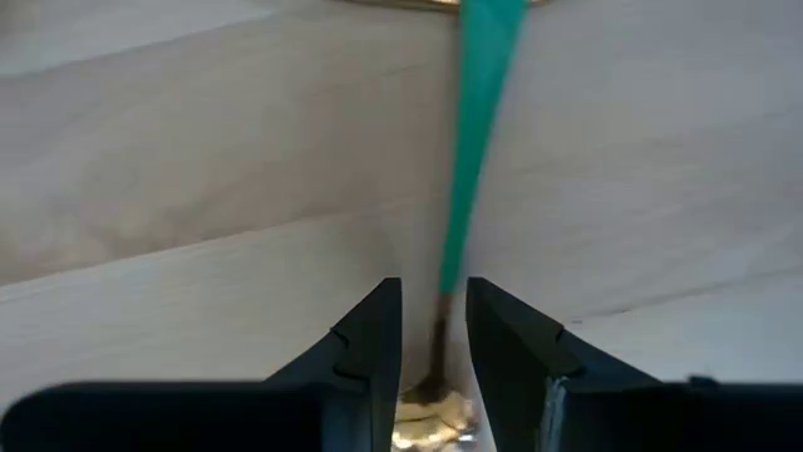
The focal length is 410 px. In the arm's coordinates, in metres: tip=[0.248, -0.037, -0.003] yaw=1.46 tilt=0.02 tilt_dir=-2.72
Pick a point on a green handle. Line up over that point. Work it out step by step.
Green handle: at (478, 96)
Spot straight below the gripper: (438, 282)
Gap right in the picture ≈ 0.008 m
Gap up in the picture ≈ 0.050 m
Picture right, in the arm's axes = (cos(yaw), sin(yaw)) = (cos(1.46), sin(1.46)) = (0.111, 0.994)
Picture up, in the arm's axes = (-sin(yaw), cos(yaw)) = (-0.994, 0.111)
Move = gap right * picture right + gap up * picture up = 0.008 * (0.111, 0.994) + 0.050 * (-0.994, 0.111) = (-0.049, 0.014) m
Target = tip + move = (0.248, -0.037) + (-0.049, 0.014) = (0.199, -0.023) m
Length of the move = sqrt((-0.049)^2 + 0.014^2) = 0.051 m
Lined up to begin with (within 0.02 m)? 0.051 >= 0.02, so no
